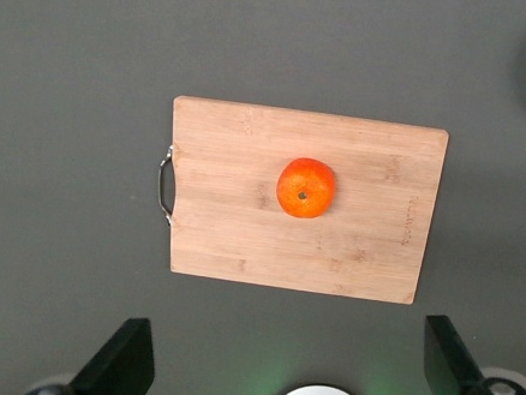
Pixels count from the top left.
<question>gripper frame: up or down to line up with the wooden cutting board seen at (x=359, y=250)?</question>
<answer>down</answer>
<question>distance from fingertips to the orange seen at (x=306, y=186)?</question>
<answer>roughly 35.7 centimetres</answer>
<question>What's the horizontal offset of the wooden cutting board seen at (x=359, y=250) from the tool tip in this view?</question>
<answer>6.2 centimetres right</answer>
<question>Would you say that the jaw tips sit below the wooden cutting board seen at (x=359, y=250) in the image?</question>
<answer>yes</answer>
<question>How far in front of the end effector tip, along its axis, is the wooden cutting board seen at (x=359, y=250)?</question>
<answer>roughly 43.3 centimetres</answer>
